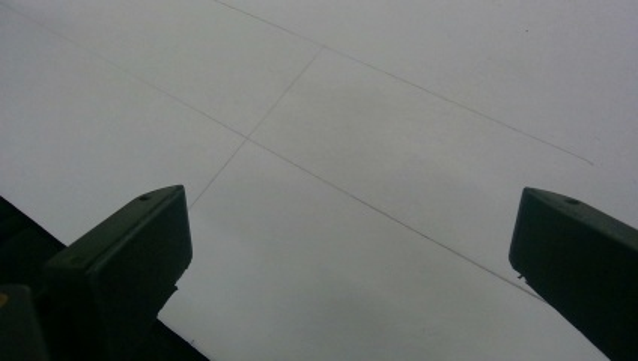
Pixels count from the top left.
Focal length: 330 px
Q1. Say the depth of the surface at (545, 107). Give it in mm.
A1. 212 millimetres.

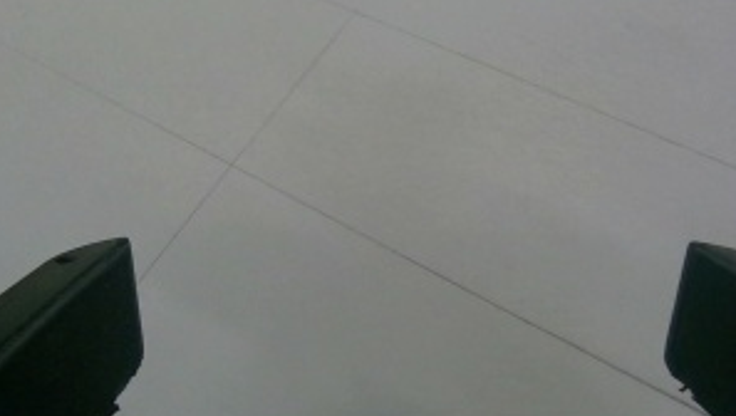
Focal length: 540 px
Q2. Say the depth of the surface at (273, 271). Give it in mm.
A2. 189 millimetres.

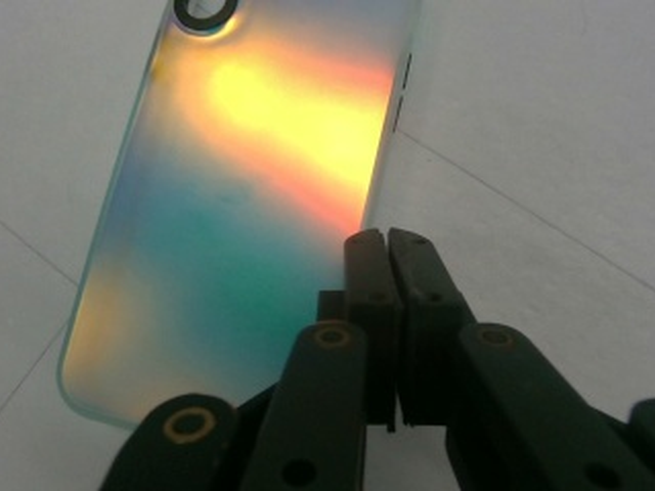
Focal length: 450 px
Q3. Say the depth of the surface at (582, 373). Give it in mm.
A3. 113 millimetres.

